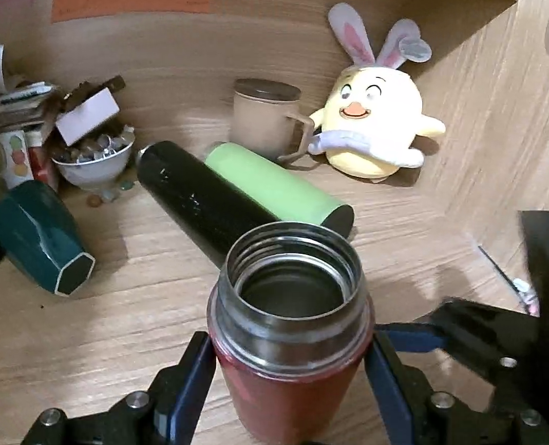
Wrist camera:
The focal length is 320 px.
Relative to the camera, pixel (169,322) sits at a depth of 221 mm.
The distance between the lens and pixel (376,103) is 400 mm.
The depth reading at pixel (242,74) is 430 mm.
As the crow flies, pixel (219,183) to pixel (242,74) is 239 mm.
